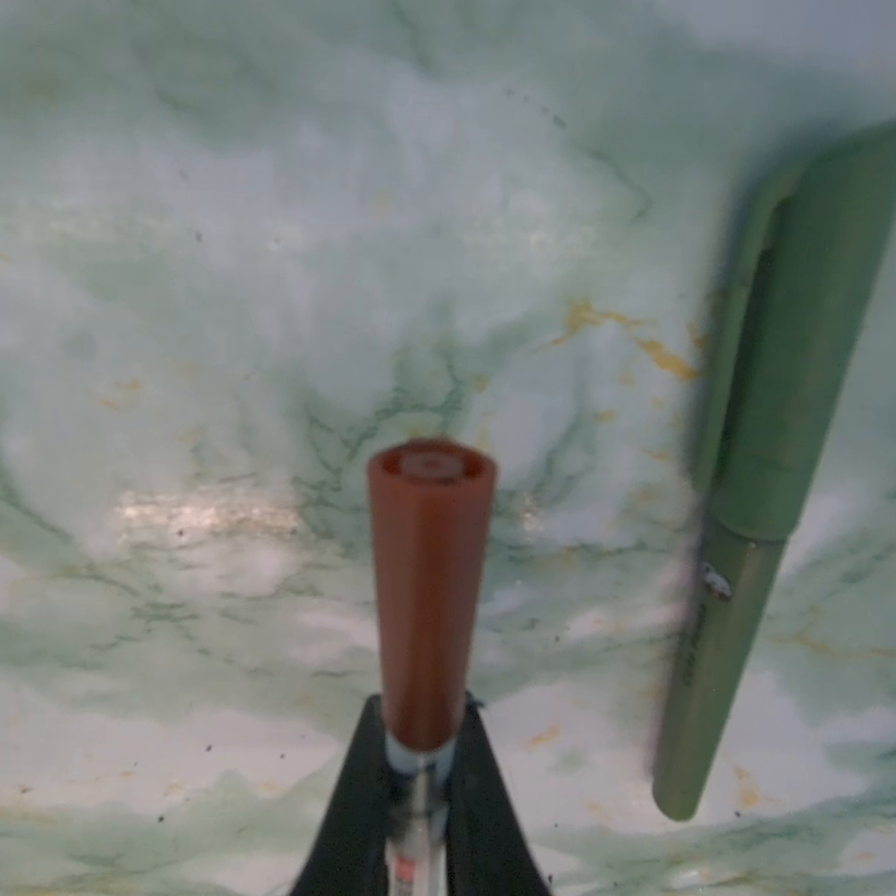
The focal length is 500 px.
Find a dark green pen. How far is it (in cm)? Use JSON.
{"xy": [824, 210], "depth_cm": 6.9}
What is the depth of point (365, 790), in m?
0.072
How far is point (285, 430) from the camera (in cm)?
8.8
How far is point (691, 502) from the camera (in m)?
0.095
